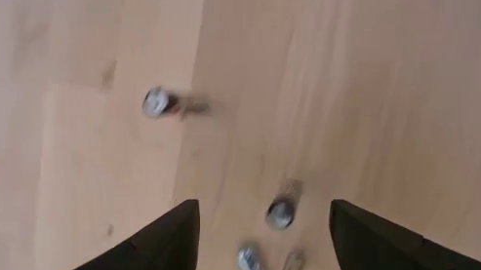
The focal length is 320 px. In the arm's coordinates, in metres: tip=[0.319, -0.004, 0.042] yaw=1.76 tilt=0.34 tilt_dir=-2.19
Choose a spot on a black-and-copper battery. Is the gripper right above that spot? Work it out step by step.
Black-and-copper battery: pixel (283, 207)
Where the gripper would land: (285, 189)
Gap right in the picture ≈ -0.002 m
Gap up in the picture ≈ -0.009 m
Picture right, in the arm's axes = (cos(yaw), sin(yaw)) = (cos(1.76), sin(1.76)) = (-0.188, 0.982)
Picture up, in the arm's axes = (-sin(yaw), cos(yaw)) = (-0.982, -0.188)
Move = gap right × picture right + gap up × picture up = -0.002 × (-0.188, 0.982) + (-0.009) × (-0.982, -0.188) = (0.009, 0.000) m
New position = tip + move = (0.319, -0.004) + (0.009, 0.000) = (0.328, -0.004) m
Distance to move = √(0.009² + 0.000²) = 0.009 m
Lined up (within 0.02 m)? 0.009 < 0.02, so yes
